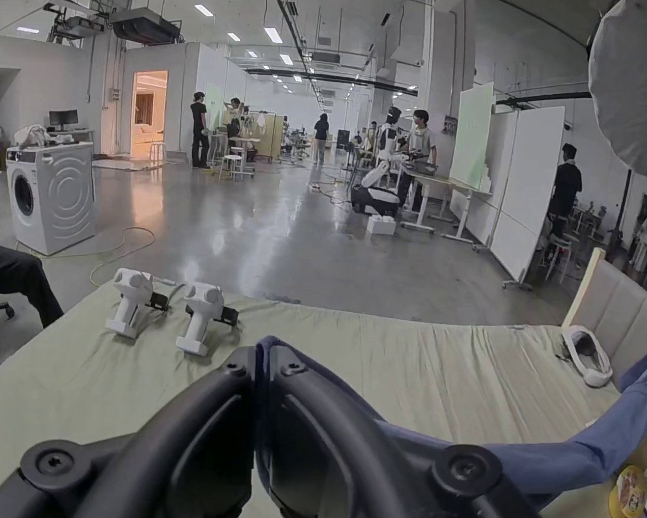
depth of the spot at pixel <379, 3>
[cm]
488.3 centimeters
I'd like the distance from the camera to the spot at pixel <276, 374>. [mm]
87 millimeters
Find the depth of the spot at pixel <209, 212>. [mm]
3220 millimeters
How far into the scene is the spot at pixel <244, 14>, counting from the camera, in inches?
200.7 inches
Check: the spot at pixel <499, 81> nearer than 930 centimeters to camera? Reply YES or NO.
YES
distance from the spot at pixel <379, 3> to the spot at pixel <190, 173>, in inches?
229.8 inches
